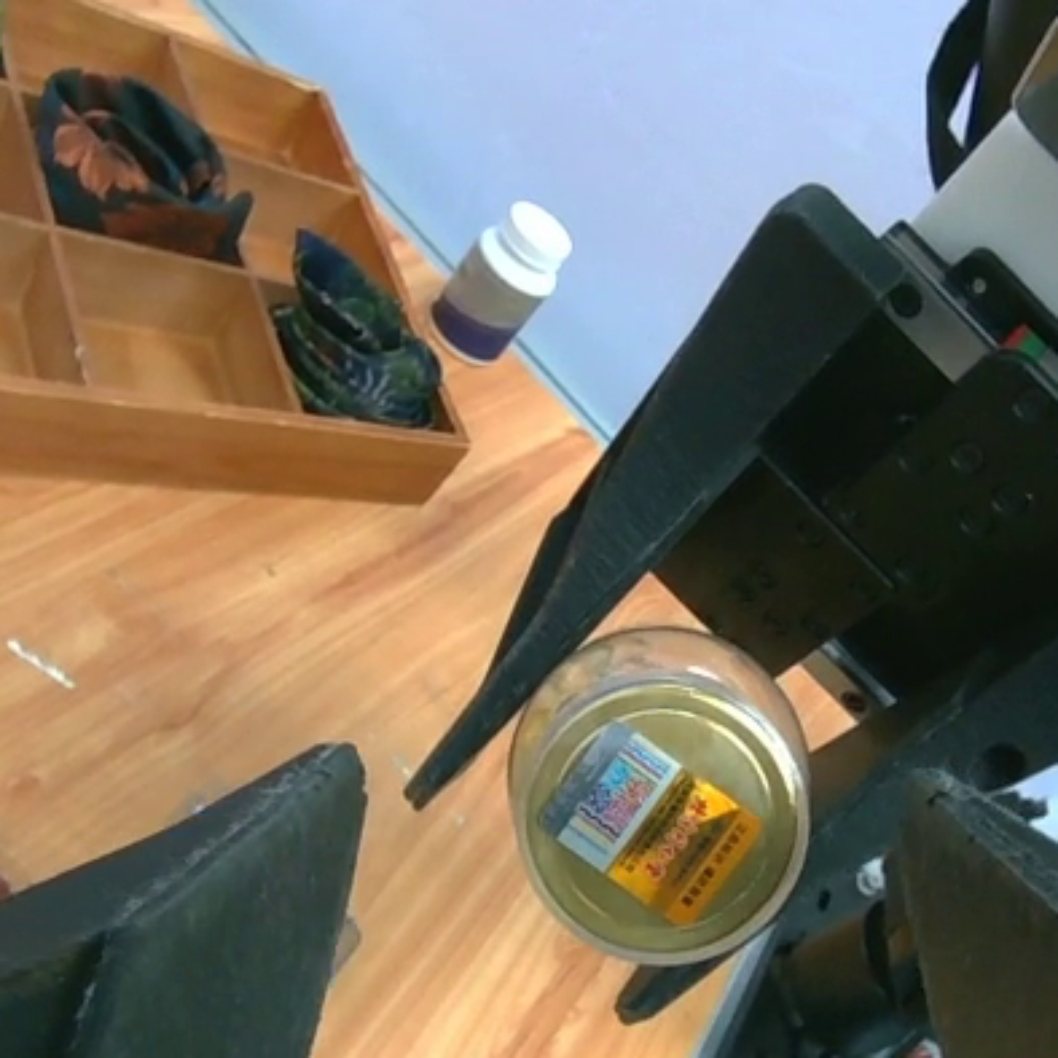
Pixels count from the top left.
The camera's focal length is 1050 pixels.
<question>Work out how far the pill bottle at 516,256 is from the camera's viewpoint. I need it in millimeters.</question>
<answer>I'd say 580 mm.</answer>
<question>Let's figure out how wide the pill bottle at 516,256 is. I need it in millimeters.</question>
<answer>The pill bottle at 516,256: about 45 mm.</answer>
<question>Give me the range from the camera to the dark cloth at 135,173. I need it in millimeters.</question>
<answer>Somewhere near 420 mm.</answer>
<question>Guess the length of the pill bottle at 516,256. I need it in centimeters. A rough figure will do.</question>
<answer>Roughly 9 cm at its longest.</answer>
